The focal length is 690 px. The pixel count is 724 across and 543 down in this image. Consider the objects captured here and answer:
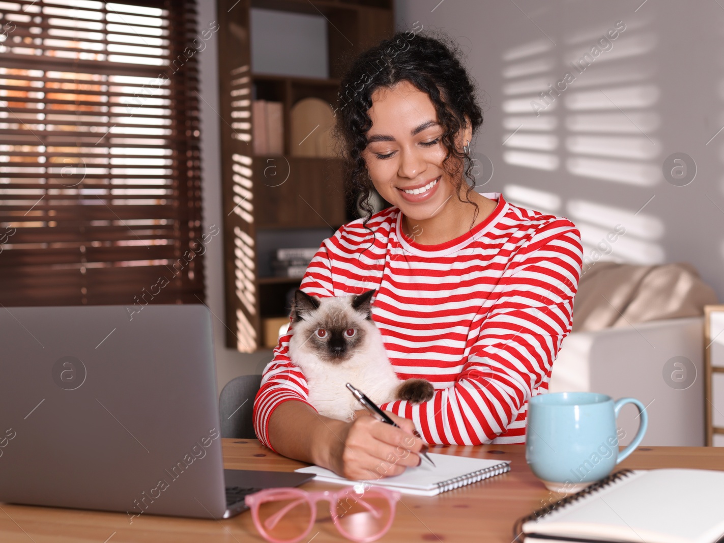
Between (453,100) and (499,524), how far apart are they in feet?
3.03

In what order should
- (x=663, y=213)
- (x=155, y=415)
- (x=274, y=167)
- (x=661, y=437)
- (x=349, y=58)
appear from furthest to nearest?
(x=274, y=167), (x=663, y=213), (x=661, y=437), (x=349, y=58), (x=155, y=415)

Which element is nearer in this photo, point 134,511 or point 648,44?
point 134,511

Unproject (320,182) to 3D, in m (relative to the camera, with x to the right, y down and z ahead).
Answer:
(-0.25, -0.54, 4.22)

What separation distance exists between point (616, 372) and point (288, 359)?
1.57 m

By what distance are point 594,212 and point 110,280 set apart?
262 cm

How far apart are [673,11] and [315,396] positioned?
9.26 feet

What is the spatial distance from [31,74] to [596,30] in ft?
9.57

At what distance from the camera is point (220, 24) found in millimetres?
4043

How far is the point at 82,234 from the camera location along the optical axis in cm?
375

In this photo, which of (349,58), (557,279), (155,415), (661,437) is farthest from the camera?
(661,437)

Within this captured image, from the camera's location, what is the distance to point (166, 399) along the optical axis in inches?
29.8

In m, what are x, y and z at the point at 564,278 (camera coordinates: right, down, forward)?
(0.39, 0.01, 1.31)

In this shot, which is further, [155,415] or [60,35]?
[60,35]

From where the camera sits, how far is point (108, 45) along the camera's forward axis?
3815 mm

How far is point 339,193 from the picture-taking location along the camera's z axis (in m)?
4.32

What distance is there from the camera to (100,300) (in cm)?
380

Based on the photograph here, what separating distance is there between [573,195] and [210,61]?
2.24 m

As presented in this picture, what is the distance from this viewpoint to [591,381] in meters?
2.41

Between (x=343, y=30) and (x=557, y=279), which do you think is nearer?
(x=557, y=279)

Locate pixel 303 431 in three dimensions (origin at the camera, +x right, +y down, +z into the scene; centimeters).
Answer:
(-9, 24, 105)

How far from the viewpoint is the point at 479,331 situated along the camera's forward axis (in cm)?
133

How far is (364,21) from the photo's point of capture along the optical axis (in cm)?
433
